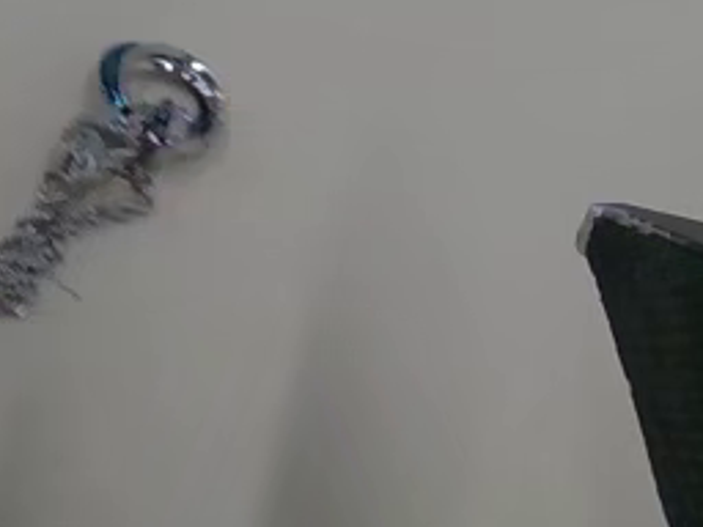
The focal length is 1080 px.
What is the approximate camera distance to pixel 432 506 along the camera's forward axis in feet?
0.49

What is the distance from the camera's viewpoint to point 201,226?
160 mm

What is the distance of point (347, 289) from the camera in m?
0.16

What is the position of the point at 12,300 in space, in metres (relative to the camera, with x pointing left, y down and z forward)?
(0.046, 0.005, 0.142)

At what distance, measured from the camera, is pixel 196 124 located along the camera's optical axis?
0.17 m

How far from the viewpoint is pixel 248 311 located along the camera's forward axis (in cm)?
15.5

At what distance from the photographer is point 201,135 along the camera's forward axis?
0.17 meters

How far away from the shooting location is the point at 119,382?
14.2 cm

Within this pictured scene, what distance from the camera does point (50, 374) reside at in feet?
0.46

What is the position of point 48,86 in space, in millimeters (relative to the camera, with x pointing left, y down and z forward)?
(48, -28, 163)

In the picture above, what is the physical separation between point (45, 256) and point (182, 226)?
22 millimetres

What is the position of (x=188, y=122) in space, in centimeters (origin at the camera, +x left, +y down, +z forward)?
(2.6, -2.2, 16.7)

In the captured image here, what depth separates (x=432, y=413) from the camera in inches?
6.18

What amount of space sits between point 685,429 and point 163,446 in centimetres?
6.9

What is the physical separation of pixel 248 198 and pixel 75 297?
33 millimetres
